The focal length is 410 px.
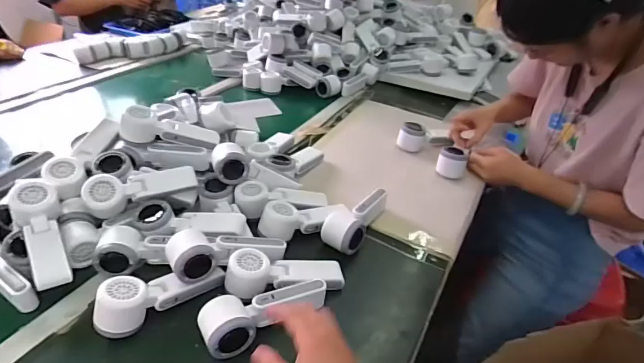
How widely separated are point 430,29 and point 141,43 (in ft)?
3.23

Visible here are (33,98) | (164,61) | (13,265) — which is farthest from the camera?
(164,61)

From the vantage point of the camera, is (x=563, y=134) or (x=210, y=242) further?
(x=563, y=134)

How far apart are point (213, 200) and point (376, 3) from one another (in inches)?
39.52

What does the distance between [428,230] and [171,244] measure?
0.42 m

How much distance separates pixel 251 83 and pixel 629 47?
87.7 centimetres

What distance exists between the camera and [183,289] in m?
0.55

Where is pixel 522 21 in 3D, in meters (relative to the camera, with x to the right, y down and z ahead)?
(0.313, -0.250, 0.636)

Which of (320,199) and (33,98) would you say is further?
(33,98)

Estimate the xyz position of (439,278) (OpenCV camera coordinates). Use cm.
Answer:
(18.0, 14.9, 62.3)

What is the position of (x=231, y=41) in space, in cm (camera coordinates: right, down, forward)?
(-32.1, -49.2, 143.5)

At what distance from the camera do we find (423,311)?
1.882ft

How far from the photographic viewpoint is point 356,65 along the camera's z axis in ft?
4.05

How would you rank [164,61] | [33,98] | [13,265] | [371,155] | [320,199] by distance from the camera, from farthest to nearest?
[164,61]
[33,98]
[371,155]
[320,199]
[13,265]

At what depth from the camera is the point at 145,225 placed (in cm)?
62.0

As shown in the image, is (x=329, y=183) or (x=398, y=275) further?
(x=329, y=183)

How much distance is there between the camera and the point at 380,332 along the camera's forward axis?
551mm

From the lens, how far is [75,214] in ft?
2.05

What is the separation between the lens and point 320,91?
45.65 inches

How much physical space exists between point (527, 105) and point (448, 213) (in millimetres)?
411

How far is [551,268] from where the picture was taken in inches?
34.44

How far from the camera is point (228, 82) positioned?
1.20m

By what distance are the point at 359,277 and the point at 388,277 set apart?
43 mm
